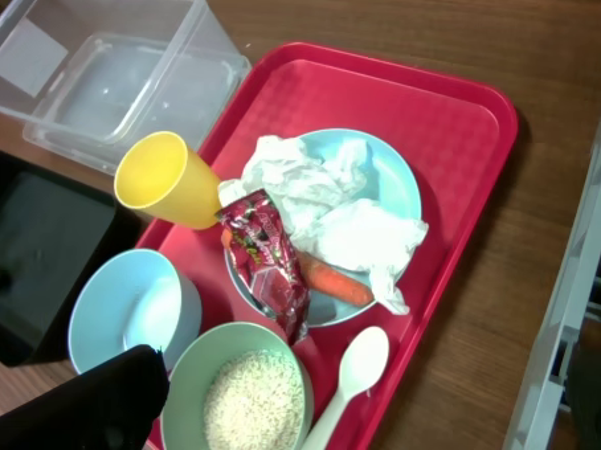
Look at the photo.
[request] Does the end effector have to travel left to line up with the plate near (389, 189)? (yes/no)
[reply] no
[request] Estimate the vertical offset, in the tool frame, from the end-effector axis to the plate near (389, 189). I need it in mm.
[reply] Shift 71 millimetres down.
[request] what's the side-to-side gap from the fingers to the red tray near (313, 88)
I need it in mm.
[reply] It's 58 millimetres left.
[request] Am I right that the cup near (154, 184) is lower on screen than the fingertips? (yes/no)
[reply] No.
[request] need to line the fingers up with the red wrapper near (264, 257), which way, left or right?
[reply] Confirmed: left.
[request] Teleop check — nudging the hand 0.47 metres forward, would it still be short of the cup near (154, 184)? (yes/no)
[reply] no
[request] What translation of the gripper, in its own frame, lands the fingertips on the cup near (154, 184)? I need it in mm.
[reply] Shift 202 millimetres left, 76 millimetres down and 309 millimetres forward.
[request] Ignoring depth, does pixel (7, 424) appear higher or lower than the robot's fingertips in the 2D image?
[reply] Pixel (7, 424) is lower in the 2D image.
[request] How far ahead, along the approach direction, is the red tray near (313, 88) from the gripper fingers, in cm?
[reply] About 40.6 centimetres.
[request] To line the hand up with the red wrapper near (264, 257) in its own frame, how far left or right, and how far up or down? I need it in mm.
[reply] You'd move 84 millimetres left and 112 millimetres down.
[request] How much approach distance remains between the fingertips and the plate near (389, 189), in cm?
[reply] Close to 28.4 centimetres.
